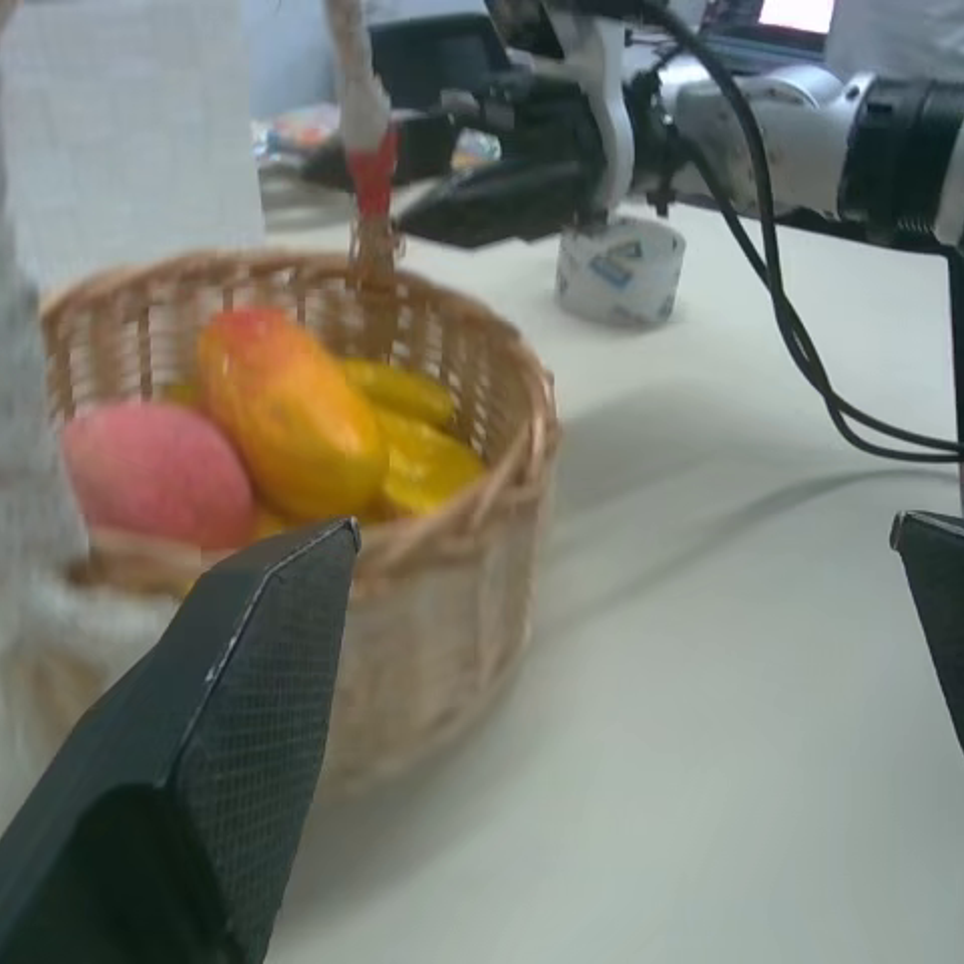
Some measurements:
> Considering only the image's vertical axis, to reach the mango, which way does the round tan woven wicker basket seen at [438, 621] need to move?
Up.
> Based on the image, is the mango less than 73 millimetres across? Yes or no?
Yes.
